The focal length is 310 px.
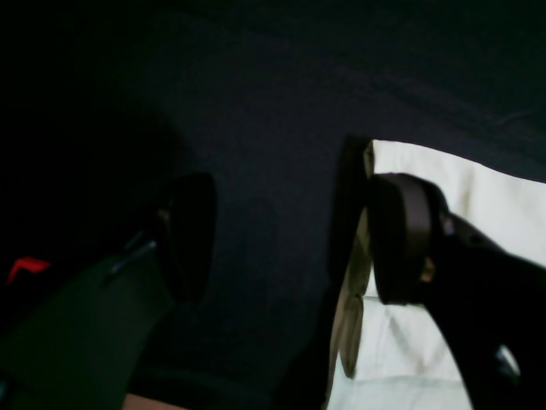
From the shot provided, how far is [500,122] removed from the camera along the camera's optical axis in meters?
0.196

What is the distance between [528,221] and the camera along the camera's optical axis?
196 mm

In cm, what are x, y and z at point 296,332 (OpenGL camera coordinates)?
(1.5, -8.3, -20.0)

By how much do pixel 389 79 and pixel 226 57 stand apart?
103 mm

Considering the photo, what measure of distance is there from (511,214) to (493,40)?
118 mm

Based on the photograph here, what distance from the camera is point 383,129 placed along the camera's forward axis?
0.194 meters

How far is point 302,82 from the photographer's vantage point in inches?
7.61

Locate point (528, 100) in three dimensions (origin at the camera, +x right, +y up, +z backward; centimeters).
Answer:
(17.4, 7.1, -19.6)

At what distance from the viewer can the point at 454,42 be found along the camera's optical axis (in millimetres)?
193

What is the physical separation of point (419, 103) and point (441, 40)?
1.73 inches

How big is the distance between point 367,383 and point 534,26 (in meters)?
0.264

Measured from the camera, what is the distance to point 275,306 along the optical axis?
19.9 centimetres

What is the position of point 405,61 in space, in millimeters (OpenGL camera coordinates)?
(86, 93, -193)

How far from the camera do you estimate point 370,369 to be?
0.190 meters

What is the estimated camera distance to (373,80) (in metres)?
0.193

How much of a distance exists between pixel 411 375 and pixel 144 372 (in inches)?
6.81

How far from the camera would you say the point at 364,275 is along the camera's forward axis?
0.194 meters

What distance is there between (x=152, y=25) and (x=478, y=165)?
0.225 metres
